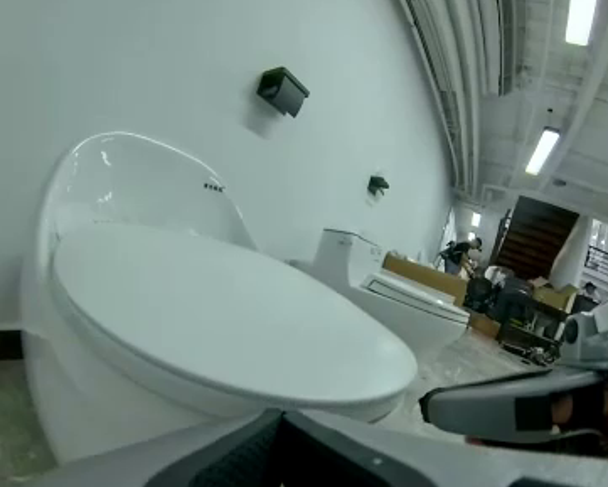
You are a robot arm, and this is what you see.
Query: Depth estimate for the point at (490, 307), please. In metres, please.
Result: about 4.175 metres
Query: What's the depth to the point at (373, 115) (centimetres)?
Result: about 166.7 centimetres
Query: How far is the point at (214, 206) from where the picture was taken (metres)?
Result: about 0.540 metres
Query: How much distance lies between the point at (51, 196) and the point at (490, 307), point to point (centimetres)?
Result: about 565.7 centimetres
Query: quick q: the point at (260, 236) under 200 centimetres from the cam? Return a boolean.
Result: true
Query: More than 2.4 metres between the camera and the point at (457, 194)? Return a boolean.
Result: true
